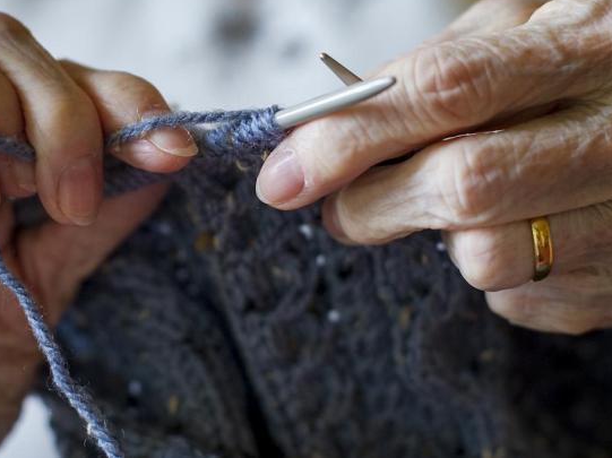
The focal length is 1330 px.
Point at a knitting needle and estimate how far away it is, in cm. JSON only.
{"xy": [332, 102], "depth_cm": 32.0}
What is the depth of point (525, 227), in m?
0.340
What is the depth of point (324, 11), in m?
0.504
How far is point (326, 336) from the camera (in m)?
0.389
